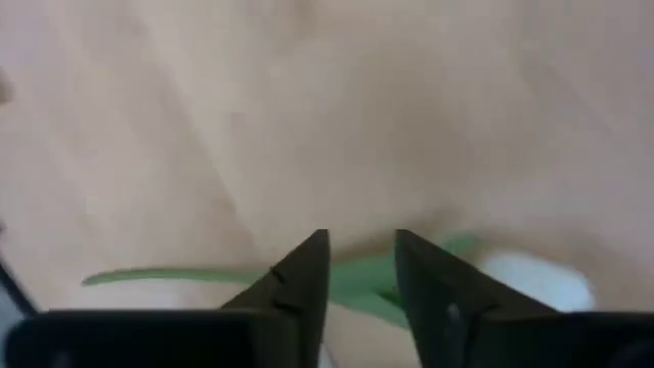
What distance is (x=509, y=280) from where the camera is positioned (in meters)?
0.145

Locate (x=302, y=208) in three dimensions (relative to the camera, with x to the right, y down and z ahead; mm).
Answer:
(-12, 11, 163)

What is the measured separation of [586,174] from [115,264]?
10.03 inches

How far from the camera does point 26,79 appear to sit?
17.3cm

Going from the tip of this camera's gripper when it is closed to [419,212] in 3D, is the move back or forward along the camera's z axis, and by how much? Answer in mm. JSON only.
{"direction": "forward", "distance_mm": 41}

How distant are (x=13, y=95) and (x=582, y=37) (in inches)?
10.58

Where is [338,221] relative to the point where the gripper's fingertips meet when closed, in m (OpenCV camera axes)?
(-0.005, -0.002, 0.052)

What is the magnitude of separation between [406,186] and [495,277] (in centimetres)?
5.6

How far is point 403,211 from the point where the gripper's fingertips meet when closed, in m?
0.049

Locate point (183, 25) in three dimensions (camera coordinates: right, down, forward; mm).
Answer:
(-64, -71, 145)

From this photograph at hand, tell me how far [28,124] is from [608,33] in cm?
27.5

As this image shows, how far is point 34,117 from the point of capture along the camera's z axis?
0.181m

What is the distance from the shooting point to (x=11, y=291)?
227mm

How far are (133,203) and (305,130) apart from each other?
113mm

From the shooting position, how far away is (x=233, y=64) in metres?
0.146

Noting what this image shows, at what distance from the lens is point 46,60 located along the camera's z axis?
16.6 centimetres

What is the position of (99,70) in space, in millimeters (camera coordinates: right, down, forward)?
(-113, -57, 161)

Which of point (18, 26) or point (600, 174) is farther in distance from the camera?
point (18, 26)

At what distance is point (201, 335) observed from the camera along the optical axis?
0.035m

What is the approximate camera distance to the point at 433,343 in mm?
75

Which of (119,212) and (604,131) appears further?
(119,212)

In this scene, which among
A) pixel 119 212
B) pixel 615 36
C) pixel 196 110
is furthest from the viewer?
pixel 119 212

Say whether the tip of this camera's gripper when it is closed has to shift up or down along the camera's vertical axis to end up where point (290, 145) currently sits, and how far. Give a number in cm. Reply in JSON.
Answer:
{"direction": "up", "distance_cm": 3.7}

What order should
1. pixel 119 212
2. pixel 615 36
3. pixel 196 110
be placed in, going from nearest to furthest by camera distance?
pixel 615 36 < pixel 196 110 < pixel 119 212

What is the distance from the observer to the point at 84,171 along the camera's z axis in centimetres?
18.6

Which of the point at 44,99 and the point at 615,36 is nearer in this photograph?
the point at 615,36

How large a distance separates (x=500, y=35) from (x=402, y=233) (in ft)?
0.272
